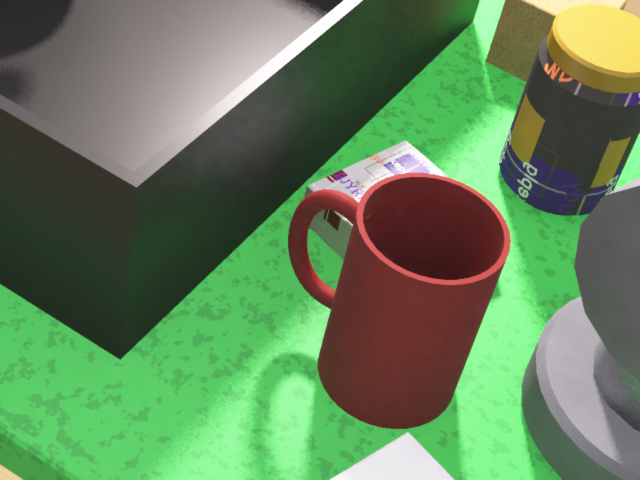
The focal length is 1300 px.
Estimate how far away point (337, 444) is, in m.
0.640
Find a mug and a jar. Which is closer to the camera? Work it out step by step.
Mug: at (396, 312), depth ≈ 59.4 cm
Jar: at (576, 112), depth ≈ 72.8 cm
Depths: 59.4 < 72.8
Answer: mug
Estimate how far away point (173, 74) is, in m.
0.816
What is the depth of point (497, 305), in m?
0.726
